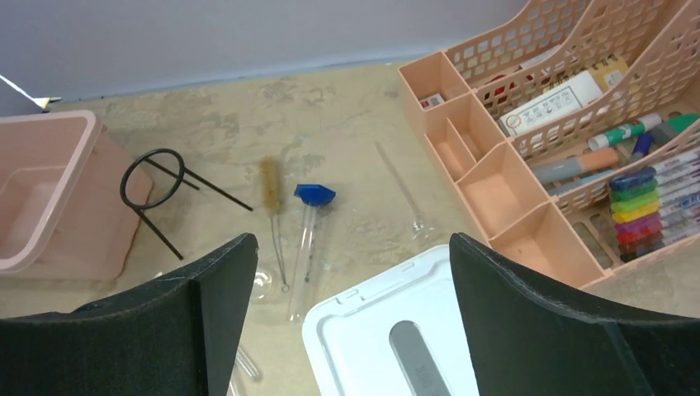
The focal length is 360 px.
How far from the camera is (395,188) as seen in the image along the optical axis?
1.596 ft

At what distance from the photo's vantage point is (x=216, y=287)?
10.6 centimetres

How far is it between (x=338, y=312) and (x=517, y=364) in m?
0.341

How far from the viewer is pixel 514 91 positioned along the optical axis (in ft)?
1.481

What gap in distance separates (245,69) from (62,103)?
1.392 ft

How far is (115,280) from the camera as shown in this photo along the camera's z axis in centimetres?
51.3

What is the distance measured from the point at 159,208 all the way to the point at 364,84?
377 mm

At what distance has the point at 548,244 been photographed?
0.383 metres

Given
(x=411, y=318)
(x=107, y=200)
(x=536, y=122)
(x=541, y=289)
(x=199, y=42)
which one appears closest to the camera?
(x=541, y=289)

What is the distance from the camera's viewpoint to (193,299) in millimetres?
92

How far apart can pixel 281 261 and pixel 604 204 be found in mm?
401

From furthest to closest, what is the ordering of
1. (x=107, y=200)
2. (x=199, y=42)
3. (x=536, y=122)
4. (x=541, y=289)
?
(x=199, y=42), (x=107, y=200), (x=536, y=122), (x=541, y=289)

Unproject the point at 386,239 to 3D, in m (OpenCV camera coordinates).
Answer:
(0.038, 0.045, 0.457)

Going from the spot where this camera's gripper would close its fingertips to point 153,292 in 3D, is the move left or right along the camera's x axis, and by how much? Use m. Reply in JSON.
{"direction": "left", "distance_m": 0.047}

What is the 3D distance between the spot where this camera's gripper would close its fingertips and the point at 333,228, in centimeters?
33.0

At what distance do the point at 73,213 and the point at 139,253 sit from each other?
0.122 m

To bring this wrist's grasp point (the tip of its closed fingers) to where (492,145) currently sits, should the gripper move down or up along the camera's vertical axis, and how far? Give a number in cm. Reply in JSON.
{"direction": "up", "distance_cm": 8.4}

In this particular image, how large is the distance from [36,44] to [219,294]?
788 millimetres

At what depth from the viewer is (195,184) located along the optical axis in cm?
56.1

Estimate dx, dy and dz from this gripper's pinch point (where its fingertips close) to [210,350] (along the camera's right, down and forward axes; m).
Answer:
(-0.040, 0.027, -0.048)

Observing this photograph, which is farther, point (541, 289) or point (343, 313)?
point (343, 313)

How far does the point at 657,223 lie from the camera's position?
352 millimetres

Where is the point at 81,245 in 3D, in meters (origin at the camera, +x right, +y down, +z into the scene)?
(-0.340, 0.051, 0.438)

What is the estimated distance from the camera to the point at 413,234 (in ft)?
1.483

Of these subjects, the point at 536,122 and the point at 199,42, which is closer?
the point at 536,122

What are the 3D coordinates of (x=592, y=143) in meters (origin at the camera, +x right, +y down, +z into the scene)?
(0.288, -0.074, 0.434)

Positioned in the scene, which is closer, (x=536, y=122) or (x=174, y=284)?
(x=174, y=284)
